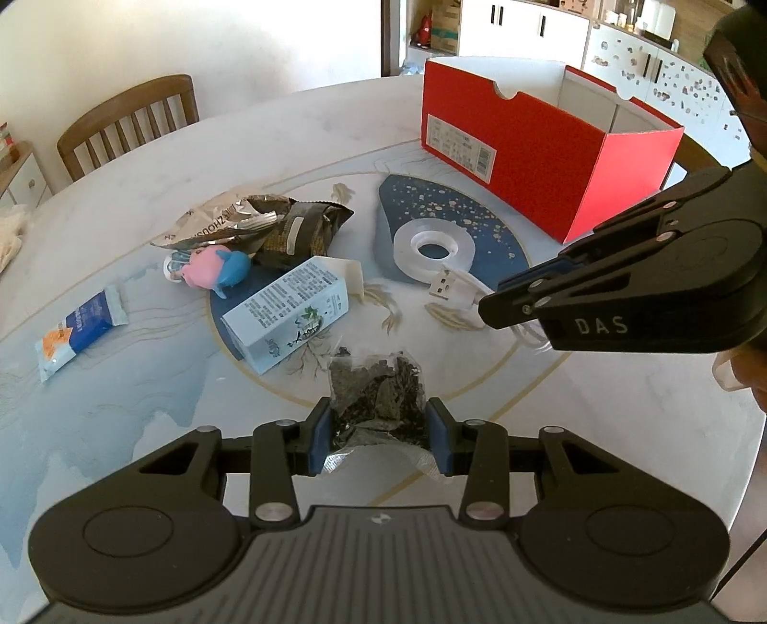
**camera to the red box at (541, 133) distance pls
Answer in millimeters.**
Somewhere near 233 mm.

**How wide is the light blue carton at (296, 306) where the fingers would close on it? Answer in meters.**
roughly 0.039 m

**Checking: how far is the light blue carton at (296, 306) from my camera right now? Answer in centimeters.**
It's 19.2 cm away.

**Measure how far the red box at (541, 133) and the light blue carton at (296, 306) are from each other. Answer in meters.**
Looks like 0.225 m.

